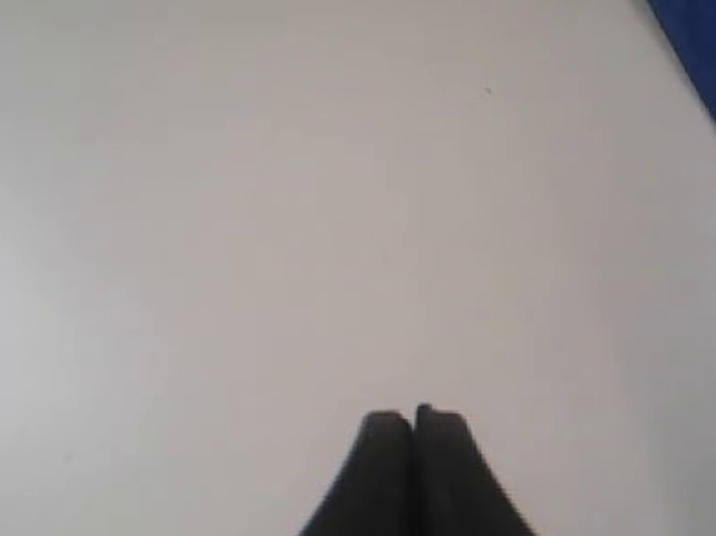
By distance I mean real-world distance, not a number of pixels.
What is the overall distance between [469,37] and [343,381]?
0.761ft

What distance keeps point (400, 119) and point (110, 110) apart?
0.170 m

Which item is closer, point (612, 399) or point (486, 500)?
point (486, 500)

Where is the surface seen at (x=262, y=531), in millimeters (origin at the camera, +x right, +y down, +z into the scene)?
(-38, 107, 374)

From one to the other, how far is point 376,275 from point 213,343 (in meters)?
0.084

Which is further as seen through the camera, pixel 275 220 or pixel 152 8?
pixel 152 8

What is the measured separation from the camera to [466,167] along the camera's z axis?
472mm

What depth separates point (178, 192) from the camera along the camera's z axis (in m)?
0.486

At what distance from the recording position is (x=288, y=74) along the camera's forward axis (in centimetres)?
52.6

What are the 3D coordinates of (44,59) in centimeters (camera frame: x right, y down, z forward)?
(-19.1, -12.8, 56.0)

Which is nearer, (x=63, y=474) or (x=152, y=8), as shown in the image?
(x=63, y=474)

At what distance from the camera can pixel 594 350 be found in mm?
401

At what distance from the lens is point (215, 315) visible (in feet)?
1.435

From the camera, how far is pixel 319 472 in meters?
0.385

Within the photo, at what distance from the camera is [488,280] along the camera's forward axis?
0.430m

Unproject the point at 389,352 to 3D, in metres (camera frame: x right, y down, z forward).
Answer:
(0.014, 0.039, 0.413)

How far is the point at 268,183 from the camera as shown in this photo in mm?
482

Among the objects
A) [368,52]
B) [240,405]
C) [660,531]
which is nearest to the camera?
[660,531]

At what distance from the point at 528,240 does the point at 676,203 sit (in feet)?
0.252

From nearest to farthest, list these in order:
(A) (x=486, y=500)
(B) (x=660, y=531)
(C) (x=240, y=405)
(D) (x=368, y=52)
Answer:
1. (A) (x=486, y=500)
2. (B) (x=660, y=531)
3. (C) (x=240, y=405)
4. (D) (x=368, y=52)

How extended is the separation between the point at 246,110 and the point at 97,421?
0.196 metres

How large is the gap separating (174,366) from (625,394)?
203 millimetres

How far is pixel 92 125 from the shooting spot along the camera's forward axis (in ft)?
1.715
